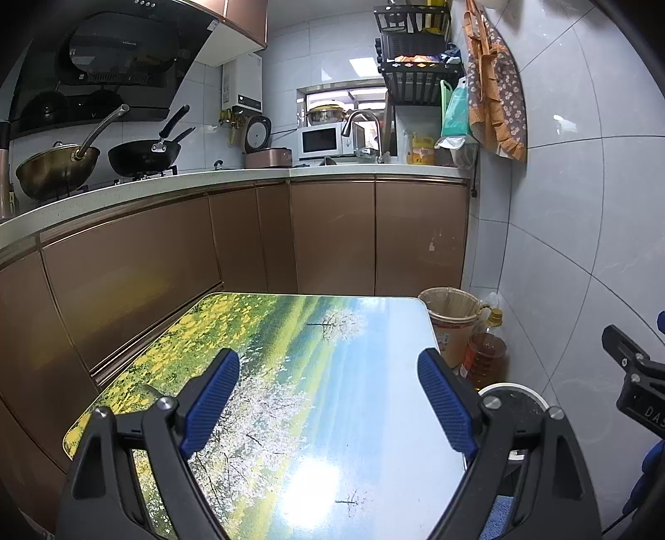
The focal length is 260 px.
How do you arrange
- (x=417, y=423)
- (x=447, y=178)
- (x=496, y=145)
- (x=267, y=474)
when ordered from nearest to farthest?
(x=267, y=474) → (x=417, y=423) → (x=496, y=145) → (x=447, y=178)

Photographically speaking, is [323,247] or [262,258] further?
[323,247]

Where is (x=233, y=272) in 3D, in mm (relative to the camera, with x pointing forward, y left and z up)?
(911, 358, 30)

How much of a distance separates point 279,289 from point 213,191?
25.24 inches

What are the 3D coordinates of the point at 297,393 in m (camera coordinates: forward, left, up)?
(0.346, 0.046, -0.166)

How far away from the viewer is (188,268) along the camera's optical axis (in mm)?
691

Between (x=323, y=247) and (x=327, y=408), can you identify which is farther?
(x=323, y=247)

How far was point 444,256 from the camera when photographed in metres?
1.16

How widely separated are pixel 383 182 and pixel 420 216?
0.776 feet

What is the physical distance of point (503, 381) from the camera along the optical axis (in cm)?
74.7

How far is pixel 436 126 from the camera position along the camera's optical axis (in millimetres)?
1349

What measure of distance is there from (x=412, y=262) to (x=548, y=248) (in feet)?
2.38

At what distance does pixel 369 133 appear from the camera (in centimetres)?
158.2

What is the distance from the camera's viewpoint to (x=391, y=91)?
3.765ft

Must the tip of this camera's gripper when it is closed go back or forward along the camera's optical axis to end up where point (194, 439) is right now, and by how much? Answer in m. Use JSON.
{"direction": "back", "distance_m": 0.067}

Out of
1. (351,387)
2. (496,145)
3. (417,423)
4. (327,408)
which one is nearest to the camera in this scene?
(417,423)

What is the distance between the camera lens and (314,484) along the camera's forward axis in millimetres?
211

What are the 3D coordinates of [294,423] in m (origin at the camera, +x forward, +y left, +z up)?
(0.294, 0.046, -0.187)

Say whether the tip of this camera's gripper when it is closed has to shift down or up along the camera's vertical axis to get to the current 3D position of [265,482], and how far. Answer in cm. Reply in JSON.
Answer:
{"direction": "down", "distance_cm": 18.9}

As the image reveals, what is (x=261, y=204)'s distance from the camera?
3.427 feet

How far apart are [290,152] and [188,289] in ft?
4.11

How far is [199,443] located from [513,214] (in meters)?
1.09

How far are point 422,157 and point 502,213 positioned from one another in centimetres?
76.9

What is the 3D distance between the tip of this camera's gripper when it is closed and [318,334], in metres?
0.36

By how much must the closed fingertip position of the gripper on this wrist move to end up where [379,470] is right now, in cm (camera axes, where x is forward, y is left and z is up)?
(9.2, -5.6, -17.7)

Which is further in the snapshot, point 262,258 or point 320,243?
point 320,243

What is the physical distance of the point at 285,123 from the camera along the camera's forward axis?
5.329 feet
